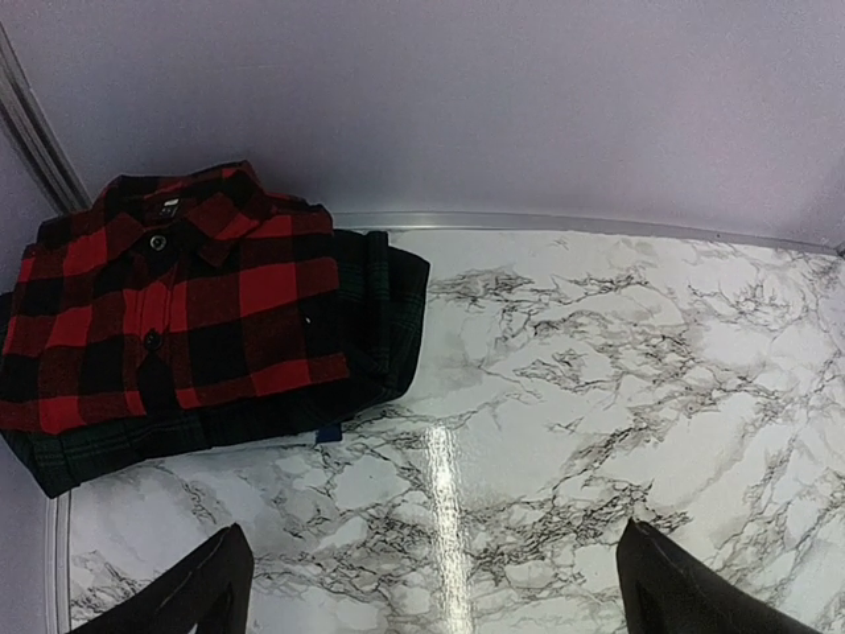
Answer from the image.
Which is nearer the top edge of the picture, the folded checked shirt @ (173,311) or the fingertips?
The folded checked shirt @ (173,311) is nearer the top of the picture than the fingertips.
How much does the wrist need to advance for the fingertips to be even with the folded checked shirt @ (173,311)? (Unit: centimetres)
The folded checked shirt: 17.3 centimetres.
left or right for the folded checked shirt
The folded checked shirt? left.
